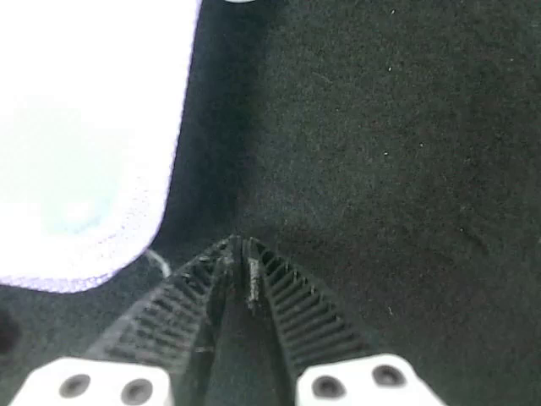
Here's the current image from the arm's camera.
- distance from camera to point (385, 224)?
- 159 mm.
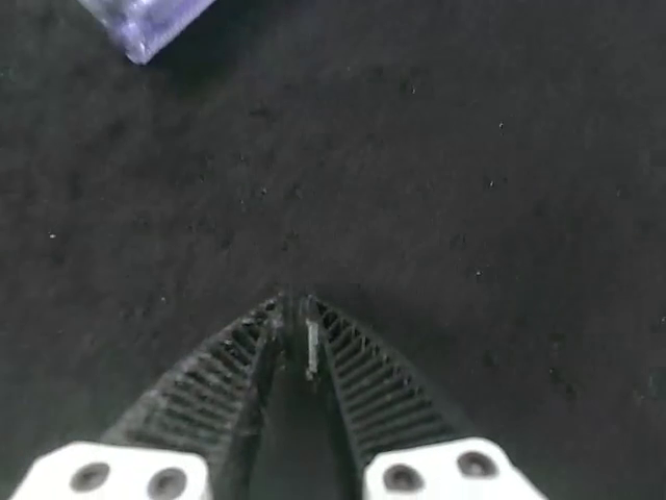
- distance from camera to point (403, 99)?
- 163 mm.
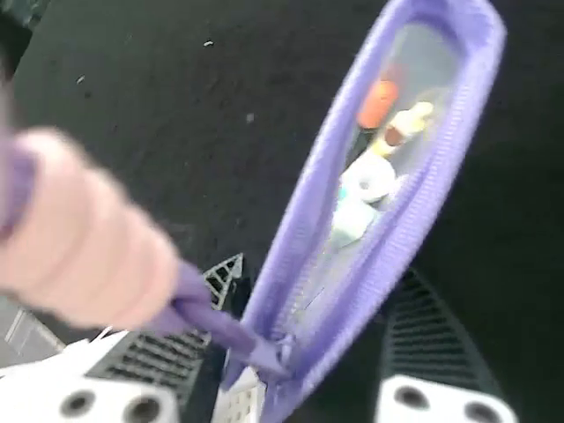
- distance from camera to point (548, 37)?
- 276 mm.
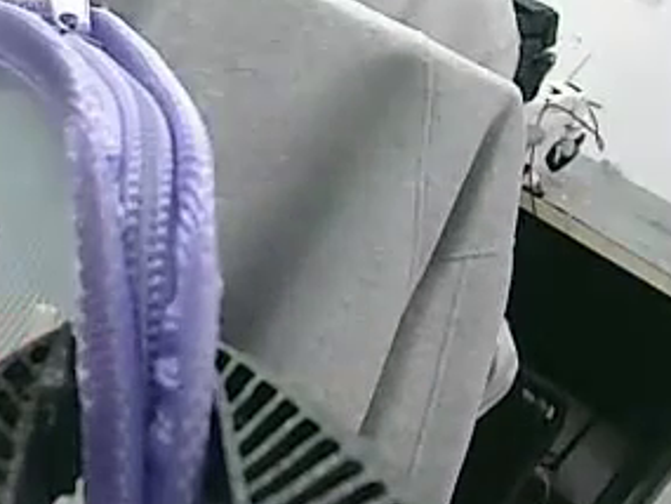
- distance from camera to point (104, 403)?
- 117 mm.
